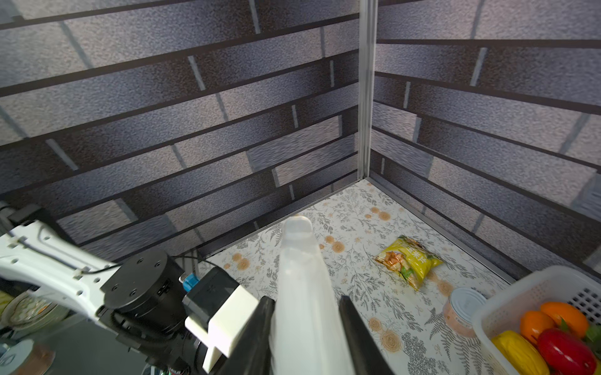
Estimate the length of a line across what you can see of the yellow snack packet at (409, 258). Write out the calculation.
True size ≈ 10.1 cm
Edge pixels: (399, 273), (421, 244)
Size in pixels = √((421 - 399)² + (273 - 244)²) = 36 px
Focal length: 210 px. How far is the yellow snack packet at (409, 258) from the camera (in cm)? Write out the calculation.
Distance = focal length · true size / size in pixels = 210 · 10.1 / 36 = 58.9 cm
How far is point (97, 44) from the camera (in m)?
0.409
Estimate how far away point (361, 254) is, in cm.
63.7
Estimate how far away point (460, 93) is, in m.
0.505
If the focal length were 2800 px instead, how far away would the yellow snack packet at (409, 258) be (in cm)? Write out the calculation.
Distance = focal length · true size / size in pixels = 2800 · 10.1 / 36 = 785.6 cm
